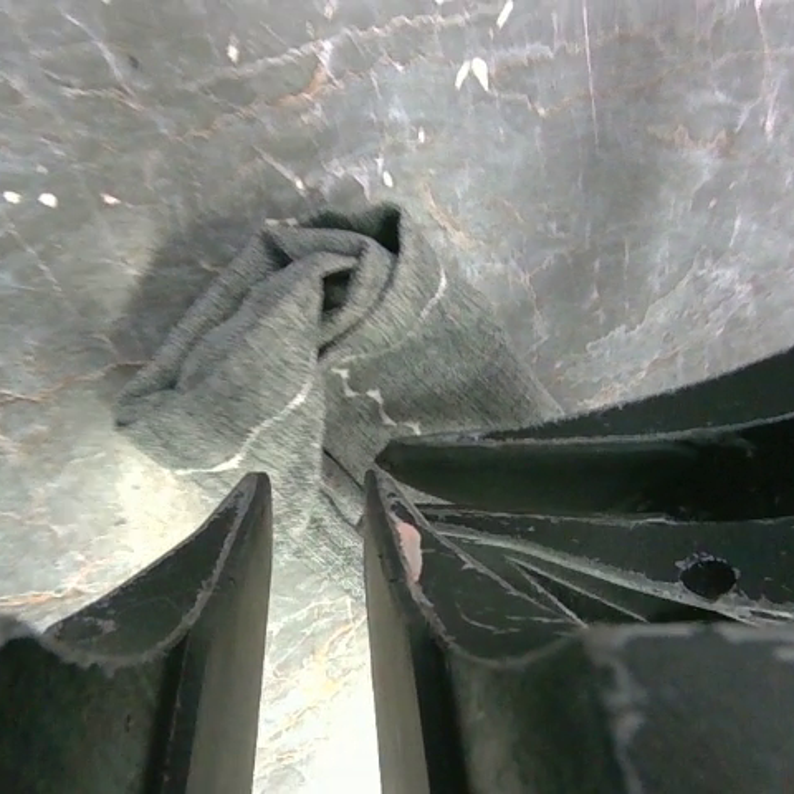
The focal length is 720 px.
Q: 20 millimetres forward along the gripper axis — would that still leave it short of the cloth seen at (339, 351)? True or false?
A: True.
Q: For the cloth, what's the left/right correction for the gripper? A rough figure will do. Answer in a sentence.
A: It's 6 millimetres right.
